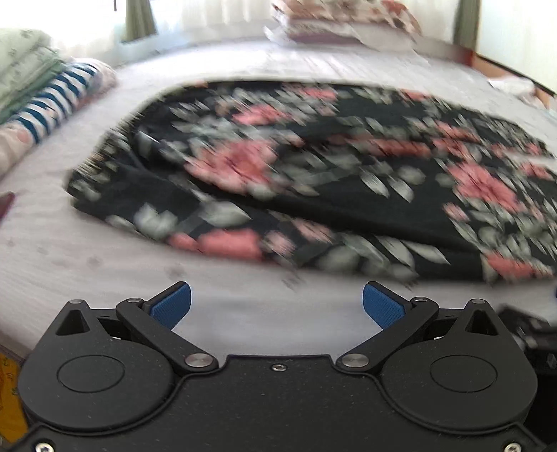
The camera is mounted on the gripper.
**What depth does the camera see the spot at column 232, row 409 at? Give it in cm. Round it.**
4

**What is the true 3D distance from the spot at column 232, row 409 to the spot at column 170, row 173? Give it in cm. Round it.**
23

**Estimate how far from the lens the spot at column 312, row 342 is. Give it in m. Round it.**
0.15

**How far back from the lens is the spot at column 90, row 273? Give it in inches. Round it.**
7

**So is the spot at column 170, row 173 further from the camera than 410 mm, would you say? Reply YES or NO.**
NO

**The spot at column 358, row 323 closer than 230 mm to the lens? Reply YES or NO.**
YES

